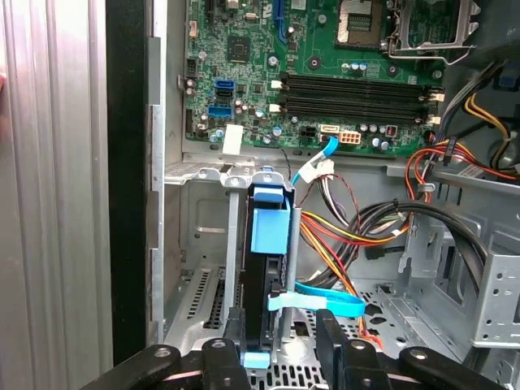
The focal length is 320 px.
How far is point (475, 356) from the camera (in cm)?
21.9
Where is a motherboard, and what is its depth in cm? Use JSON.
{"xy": [296, 72], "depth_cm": 30.3}
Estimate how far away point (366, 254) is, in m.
0.356
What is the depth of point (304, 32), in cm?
29.7
